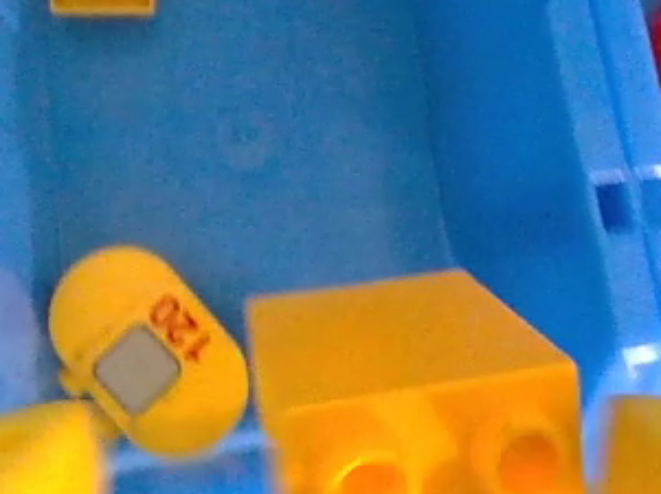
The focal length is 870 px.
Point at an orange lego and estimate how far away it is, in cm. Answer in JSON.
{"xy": [424, 455], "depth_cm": 8.8}
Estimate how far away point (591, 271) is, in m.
0.187
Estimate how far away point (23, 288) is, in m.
0.221
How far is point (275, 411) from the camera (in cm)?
8.8
